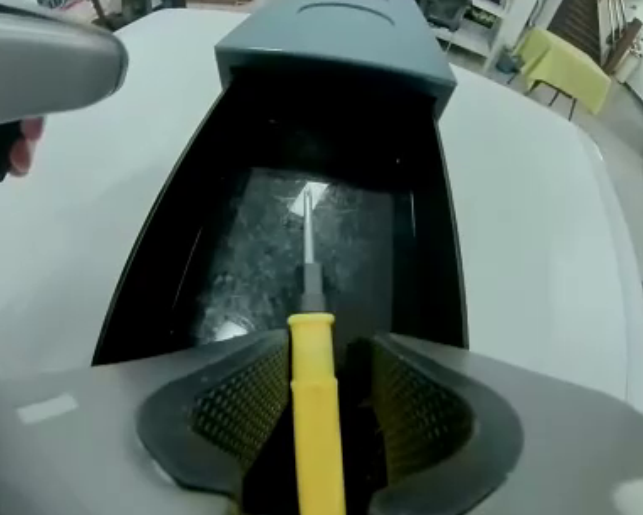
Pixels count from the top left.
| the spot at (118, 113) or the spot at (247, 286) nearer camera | spot at (247, 286) |
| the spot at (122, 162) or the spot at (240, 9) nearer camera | spot at (122, 162) |
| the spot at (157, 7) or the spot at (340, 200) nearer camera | spot at (340, 200) |
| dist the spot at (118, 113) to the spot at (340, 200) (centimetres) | 24 |
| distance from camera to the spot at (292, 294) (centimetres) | 14 |
